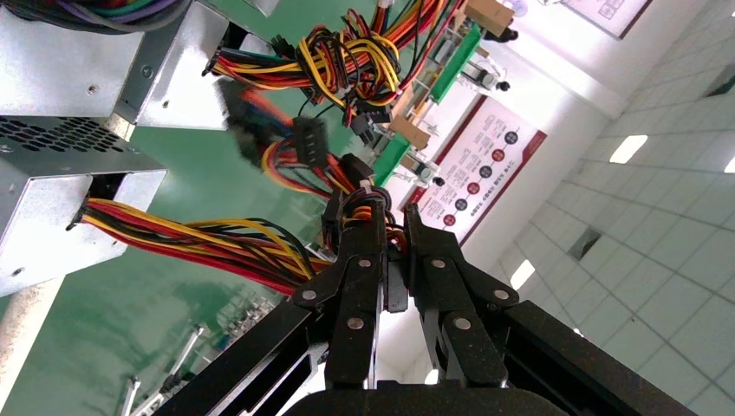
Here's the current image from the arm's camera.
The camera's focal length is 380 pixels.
Which sits further from the lens, the spot at (369, 308) or the spot at (372, 55)? Return JSON. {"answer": "spot at (372, 55)"}
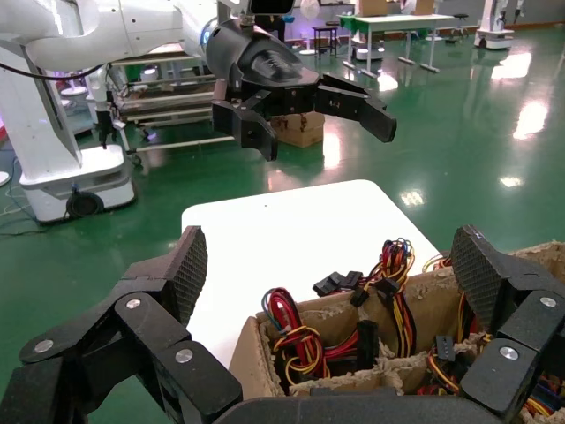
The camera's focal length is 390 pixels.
Which sits further from the lens, the spot at (416, 384) or the spot at (414, 282)? Return JSON. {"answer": "spot at (414, 282)"}
